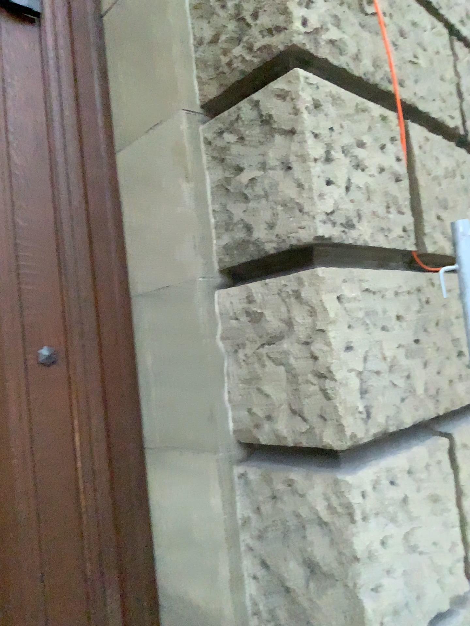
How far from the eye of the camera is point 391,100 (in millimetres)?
1705

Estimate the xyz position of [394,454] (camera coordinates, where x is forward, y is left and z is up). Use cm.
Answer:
(139, -43, -40)

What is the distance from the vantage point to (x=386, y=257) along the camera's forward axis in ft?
5.47

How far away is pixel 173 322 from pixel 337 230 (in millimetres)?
555

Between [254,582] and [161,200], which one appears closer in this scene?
[254,582]

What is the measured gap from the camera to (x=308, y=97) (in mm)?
1351

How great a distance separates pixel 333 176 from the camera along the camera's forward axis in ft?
4.55

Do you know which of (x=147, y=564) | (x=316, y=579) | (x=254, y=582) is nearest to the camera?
(x=316, y=579)

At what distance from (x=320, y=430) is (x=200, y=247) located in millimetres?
628

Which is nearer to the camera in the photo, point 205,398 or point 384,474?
point 384,474

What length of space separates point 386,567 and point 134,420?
873 mm

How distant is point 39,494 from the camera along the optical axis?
1.54m

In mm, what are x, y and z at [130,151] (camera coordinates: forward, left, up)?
(1727, 346, 514)

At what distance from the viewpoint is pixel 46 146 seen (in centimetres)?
169

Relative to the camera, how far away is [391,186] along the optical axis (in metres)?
1.62

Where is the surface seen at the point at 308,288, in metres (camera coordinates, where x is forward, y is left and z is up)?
(1.28, -0.18, 0.04)

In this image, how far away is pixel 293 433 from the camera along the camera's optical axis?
1313 millimetres

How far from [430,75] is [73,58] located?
134 centimetres

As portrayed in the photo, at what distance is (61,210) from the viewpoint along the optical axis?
1.69m

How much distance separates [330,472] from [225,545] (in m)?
0.42

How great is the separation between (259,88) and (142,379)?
37.6 inches

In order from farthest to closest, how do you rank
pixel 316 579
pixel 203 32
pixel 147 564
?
1. pixel 147 564
2. pixel 203 32
3. pixel 316 579

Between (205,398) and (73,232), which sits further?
(73,232)
